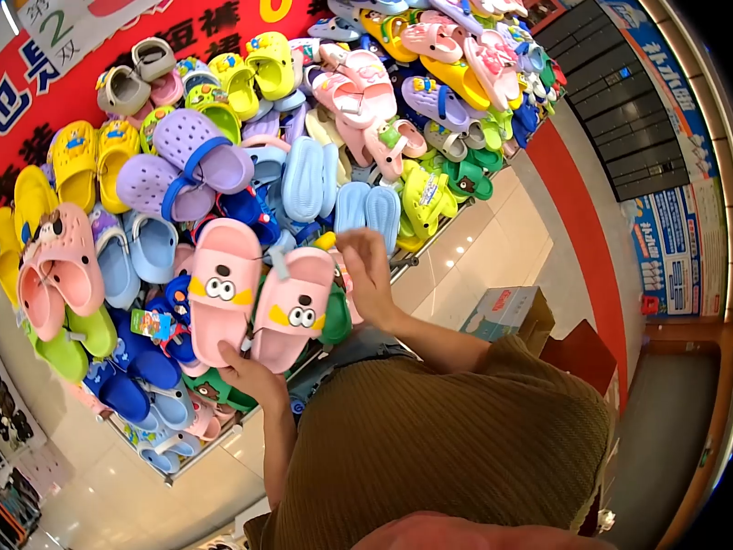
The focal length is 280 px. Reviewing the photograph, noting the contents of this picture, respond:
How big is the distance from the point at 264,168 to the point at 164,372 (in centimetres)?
45.4

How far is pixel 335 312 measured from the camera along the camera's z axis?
21.36 inches

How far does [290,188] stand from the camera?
487 millimetres

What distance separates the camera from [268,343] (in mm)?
394

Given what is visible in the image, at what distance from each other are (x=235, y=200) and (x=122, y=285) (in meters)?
0.247

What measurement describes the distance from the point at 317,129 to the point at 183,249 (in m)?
0.423

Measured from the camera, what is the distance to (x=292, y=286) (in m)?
0.356

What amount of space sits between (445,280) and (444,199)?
138.9 cm

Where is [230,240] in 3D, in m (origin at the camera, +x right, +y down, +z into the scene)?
(-0.181, -0.047, 0.344)

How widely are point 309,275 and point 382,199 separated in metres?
0.341

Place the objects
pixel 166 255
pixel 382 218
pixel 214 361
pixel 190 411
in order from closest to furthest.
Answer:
pixel 214 361, pixel 166 255, pixel 190 411, pixel 382 218

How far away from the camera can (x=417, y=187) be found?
24.72 inches

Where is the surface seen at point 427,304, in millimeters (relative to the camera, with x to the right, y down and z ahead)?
(417, 198, 1884)

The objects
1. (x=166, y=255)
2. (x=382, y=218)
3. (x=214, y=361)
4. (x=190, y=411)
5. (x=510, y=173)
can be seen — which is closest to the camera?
(x=214, y=361)

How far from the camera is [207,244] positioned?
334mm

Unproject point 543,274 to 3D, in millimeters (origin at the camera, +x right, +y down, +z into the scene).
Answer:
(1671, -1, 2269)

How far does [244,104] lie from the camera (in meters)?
0.504

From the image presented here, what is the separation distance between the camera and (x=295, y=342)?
0.410m

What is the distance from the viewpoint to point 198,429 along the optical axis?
0.461m

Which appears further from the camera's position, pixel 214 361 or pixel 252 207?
pixel 252 207

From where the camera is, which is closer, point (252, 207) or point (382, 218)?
point (252, 207)

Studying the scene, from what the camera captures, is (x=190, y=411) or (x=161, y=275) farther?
(x=190, y=411)

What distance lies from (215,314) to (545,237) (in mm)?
2821
